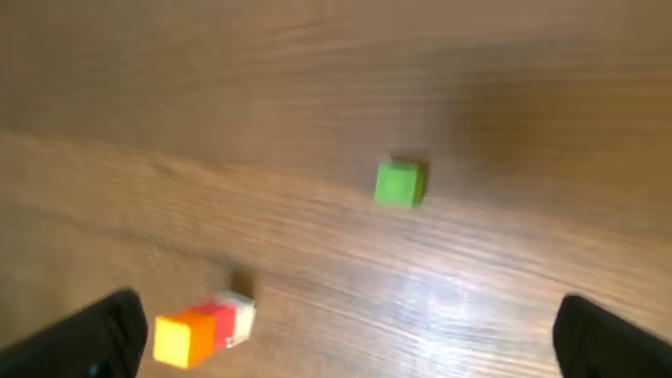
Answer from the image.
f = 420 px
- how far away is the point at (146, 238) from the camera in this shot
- about 41.8 cm
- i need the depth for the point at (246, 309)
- about 34.5 cm
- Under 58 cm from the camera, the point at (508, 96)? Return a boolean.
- true
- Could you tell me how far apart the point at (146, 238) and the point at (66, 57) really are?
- about 27.1 cm
